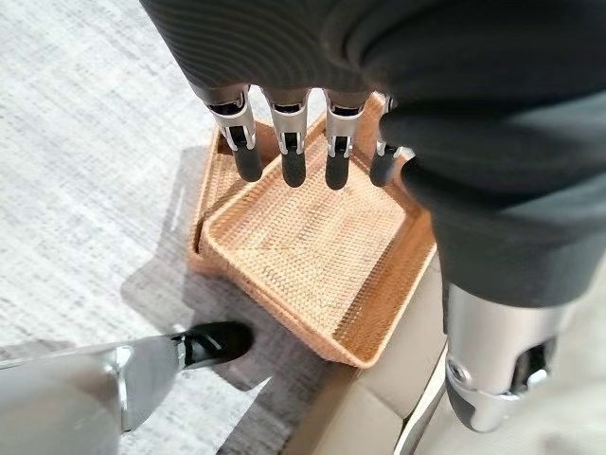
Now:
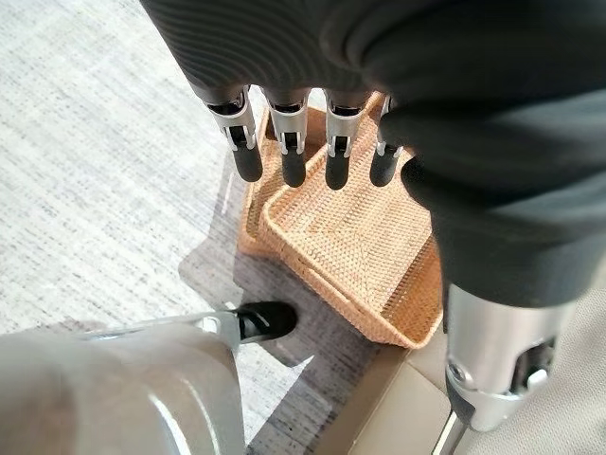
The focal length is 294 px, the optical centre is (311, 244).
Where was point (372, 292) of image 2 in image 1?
[327, 309]
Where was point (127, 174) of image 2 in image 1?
[65, 190]
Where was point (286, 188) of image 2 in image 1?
[230, 204]
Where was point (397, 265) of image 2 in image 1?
[352, 281]
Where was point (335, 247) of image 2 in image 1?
[289, 264]
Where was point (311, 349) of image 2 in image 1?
[268, 370]
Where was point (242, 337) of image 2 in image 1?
[189, 362]
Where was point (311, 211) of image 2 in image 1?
[263, 228]
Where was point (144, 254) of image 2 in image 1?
[81, 275]
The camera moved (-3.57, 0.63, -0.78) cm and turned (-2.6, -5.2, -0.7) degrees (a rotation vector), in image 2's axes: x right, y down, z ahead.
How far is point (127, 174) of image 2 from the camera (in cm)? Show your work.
In image 1: (65, 190)
Lens distortion: small
Without the rotation = (65, 190) rotated by (2.6, 5.2, 0.7) degrees = (106, 178)
Parallax in x = 106 − 127 = -21 px
Pixels from centre = 106 − 311 = -205 px
Depth = (focal length × move right − pixels from centre × move ahead) / parallax = (294 × (-3.57) − (-205) × (-0.78)) / (-21) = (-1049.58 − 159.9) / (-21) = -1209.48 / (-21) = 57.6 cm
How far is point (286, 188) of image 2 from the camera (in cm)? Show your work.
In image 1: (230, 204)
Lens distortion: small
Without the rotation = (230, 204) rotated by (2.6, 5.2, 0.7) degrees = (258, 190)
Parallax in x = 258 − 286 = -28 px
Pixels from centre = 258 − 311 = -53 px
Depth = (focal length × move right − pixels from centre × move ahead) / parallax = (294 × (-3.57) − (-53) × (-0.78)) / (-28) = (-1049.58 − 41.34) / (-28) = -1090.92 / (-28) = 39.0 cm
